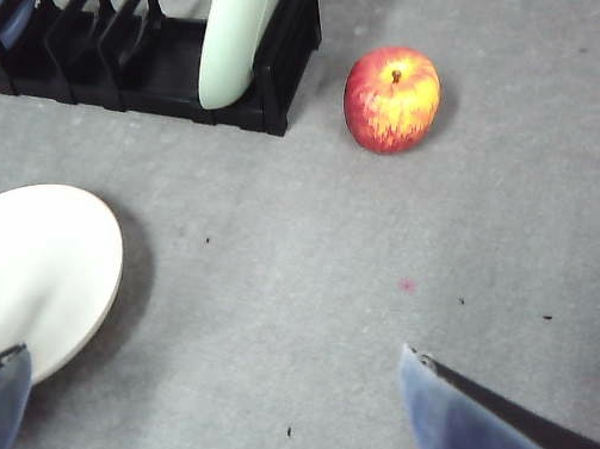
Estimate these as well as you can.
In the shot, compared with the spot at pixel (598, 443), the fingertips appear higher.
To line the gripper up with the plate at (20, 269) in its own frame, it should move 17.6cm to the left and 10.6cm down.
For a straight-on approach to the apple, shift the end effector 11.8cm to the right and 3.9cm up.
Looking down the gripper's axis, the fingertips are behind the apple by 28.6cm.
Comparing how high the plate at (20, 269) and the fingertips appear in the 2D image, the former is higher.
